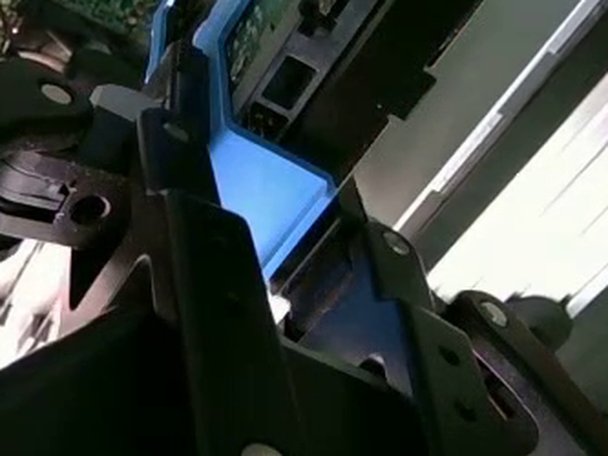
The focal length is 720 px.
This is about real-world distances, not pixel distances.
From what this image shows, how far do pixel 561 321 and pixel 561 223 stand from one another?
0.09 m

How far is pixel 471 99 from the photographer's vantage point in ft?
1.14

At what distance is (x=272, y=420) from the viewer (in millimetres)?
74

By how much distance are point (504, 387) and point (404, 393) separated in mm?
30

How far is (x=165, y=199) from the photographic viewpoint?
0.310 ft

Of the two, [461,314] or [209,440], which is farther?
[461,314]

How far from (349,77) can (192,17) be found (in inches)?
3.20

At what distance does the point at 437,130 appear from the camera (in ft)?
1.20

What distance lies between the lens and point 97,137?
11.0cm

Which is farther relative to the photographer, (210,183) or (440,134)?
(440,134)

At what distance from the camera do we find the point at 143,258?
93 millimetres

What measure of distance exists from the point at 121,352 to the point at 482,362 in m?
0.07

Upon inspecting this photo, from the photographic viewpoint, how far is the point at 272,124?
0.457 ft

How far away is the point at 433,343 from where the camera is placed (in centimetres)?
10.5

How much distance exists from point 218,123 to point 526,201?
467 millimetres

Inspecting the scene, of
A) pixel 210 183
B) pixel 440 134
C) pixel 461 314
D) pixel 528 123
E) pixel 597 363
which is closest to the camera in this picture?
pixel 210 183

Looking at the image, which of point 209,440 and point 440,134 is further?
point 440,134

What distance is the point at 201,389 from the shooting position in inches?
2.82

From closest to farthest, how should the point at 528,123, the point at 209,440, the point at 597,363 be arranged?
the point at 209,440 → the point at 528,123 → the point at 597,363

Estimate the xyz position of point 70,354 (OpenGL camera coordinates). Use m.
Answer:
(-0.025, -0.014, -0.075)

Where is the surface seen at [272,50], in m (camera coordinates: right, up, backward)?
(-0.006, 0.034, -0.135)

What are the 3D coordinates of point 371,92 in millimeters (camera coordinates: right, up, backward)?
(12, 25, -135)
